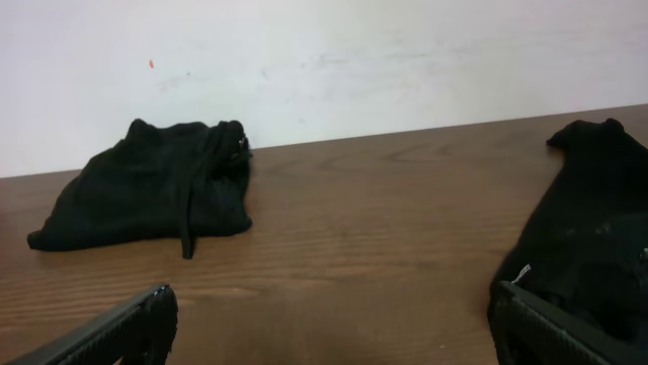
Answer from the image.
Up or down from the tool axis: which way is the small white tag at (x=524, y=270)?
Down.

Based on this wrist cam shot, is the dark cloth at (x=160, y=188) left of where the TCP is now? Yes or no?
Yes.

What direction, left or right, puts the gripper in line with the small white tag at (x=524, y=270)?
Right.

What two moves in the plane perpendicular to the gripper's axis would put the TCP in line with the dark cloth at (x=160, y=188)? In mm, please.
Left: 207 millimeters / down: 113 millimeters.

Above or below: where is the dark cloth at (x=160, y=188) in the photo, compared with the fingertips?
Above.

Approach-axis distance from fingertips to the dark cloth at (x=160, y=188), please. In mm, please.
292 millimeters.

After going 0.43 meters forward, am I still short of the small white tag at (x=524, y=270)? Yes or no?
No.

